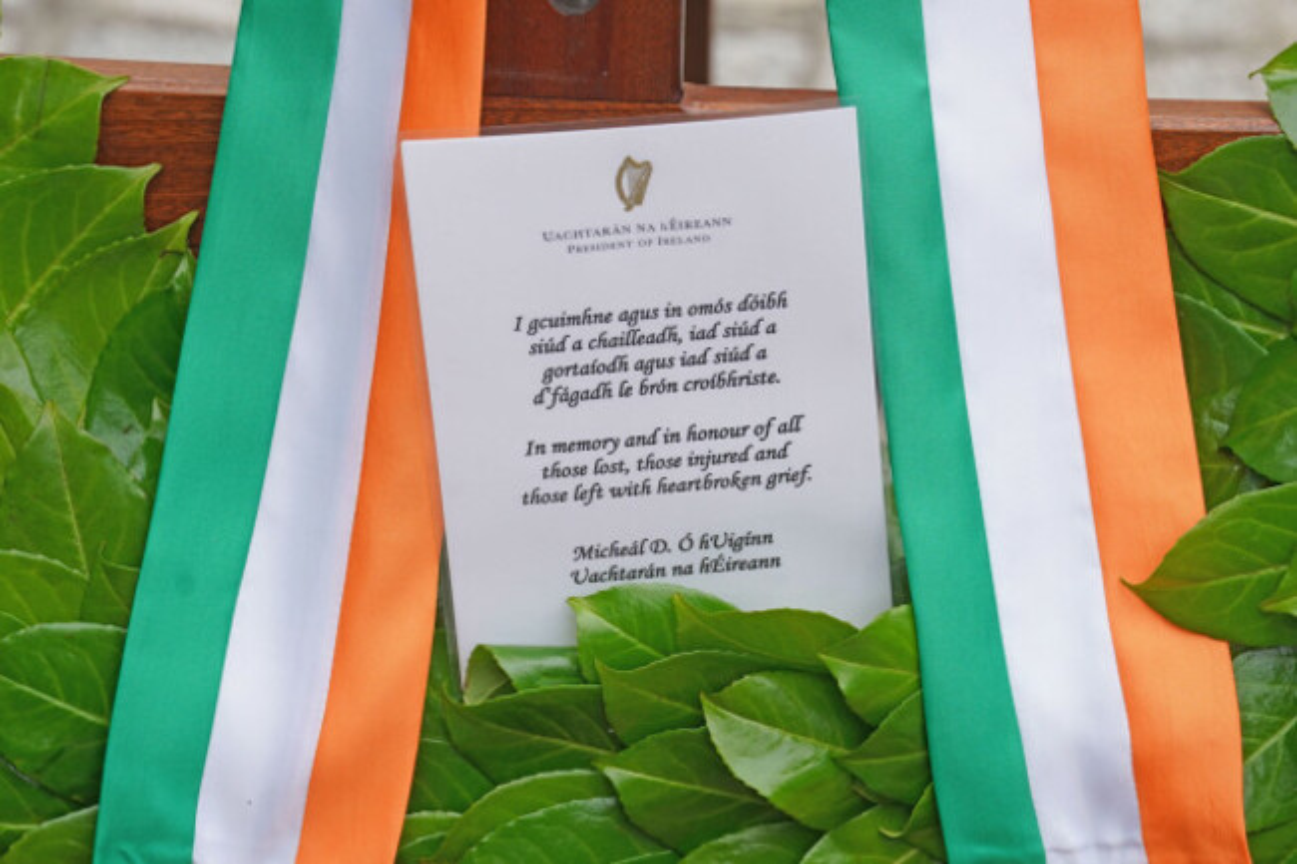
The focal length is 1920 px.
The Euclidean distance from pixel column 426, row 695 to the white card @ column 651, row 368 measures thirteen centimetres.
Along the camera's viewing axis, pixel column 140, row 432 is sixty-four centimetres out.
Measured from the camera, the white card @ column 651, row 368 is sixty-three centimetres away.
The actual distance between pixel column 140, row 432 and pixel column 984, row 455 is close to twenty-eight centimetres.
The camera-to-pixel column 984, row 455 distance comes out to sixty-three centimetres.
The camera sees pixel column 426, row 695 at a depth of sixty-three centimetres.
